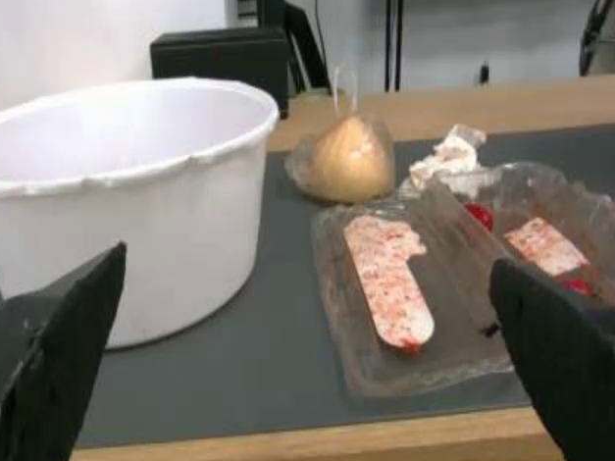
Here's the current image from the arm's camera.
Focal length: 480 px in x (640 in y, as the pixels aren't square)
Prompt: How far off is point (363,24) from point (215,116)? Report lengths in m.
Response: I'd say 2.722 metres.

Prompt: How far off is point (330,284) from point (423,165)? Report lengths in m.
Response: I'd say 0.181 metres.

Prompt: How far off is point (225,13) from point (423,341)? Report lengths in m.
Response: I'd say 0.673 metres.

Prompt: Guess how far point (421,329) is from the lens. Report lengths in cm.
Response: Looks like 28.4 centimetres.

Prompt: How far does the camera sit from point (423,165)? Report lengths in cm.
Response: It's about 46.8 centimetres away.

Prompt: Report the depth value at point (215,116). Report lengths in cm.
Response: Depth: 40.8 centimetres.

